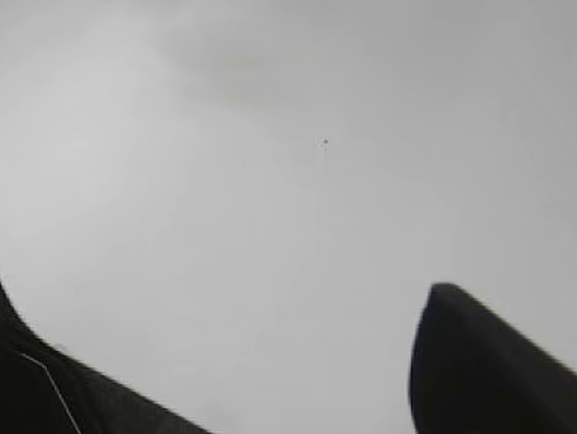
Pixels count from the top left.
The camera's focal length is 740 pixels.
Distance from the spot at pixel x=21, y=112 to the spot at pixel x=401, y=266? Measure in m. Answer in JSON. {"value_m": 0.166}
Find the real distance, not the image one, between the spot at pixel x=58, y=9 and the spot at pixel x=295, y=401. Measure in m. Answer in JSON. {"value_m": 0.189}
Please compute the straight-line distance between the spot at pixel x=153, y=242 and the spot at pixel x=111, y=8. Measure in m. Answer in JSON. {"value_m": 0.104}
Estimate the camera's range to the spot at pixel x=111, y=8. Measure in m. Answer in JSON. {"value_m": 0.310}
What's the distance to the spot at pixel x=295, y=401 from the camera position? Measure in m. Answer in JSON. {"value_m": 0.279}
What is the depth value of the spot at pixel x=401, y=266? Measure in m. Answer in JSON. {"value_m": 0.294}
Estimate the distance from the camera to the spot at pixel x=215, y=138. Measure in m. Answer in JSON. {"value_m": 0.301}
what is distance of the spot at pixel x=58, y=9 to the camera
Measure in m. Answer in JSON. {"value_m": 0.309}
